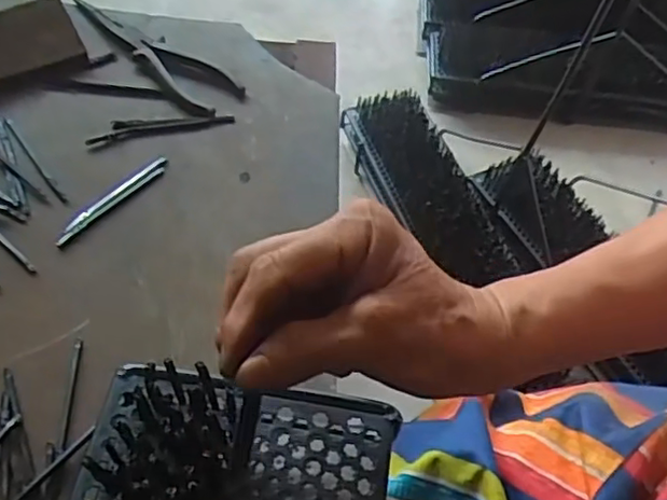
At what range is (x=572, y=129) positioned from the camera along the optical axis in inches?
55.40

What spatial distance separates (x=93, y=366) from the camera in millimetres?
439

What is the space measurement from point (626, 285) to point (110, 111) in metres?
0.434

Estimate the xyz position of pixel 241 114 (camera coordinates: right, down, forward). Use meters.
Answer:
(-0.078, -0.115, 0.581)

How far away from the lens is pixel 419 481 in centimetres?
40.9

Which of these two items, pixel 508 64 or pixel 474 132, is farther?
pixel 474 132

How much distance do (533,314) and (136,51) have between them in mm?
466

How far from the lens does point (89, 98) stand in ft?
1.887

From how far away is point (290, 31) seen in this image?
160.8cm

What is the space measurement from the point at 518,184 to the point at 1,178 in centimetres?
86.5

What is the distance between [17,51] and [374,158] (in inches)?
27.86

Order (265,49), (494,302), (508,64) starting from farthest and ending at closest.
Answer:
1. (508,64)
2. (265,49)
3. (494,302)

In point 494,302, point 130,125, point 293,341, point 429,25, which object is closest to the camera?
point 293,341

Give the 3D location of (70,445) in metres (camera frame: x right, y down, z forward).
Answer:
(-0.155, 0.116, 0.403)

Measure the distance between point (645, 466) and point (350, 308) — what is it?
0.743 feet

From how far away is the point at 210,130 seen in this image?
0.567m

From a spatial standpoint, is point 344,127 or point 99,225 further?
point 344,127

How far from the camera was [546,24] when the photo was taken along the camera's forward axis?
1420mm

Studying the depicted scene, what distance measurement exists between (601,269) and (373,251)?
10.6 cm

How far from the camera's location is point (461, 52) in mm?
1468

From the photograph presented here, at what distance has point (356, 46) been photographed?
5.134ft

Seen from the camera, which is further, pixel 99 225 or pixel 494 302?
pixel 99 225

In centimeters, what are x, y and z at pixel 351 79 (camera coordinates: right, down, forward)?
(4.1, -38.3, 152.9)
